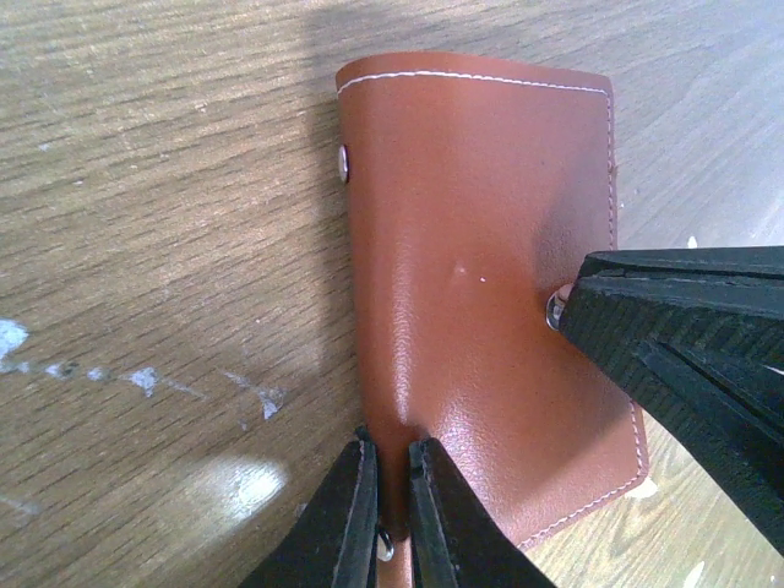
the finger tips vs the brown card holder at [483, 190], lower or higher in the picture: Lower.
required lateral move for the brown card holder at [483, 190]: Right.
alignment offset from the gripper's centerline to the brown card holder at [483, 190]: 1.7 cm right / 5.1 cm up.
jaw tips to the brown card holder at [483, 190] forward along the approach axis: 2.2 cm.
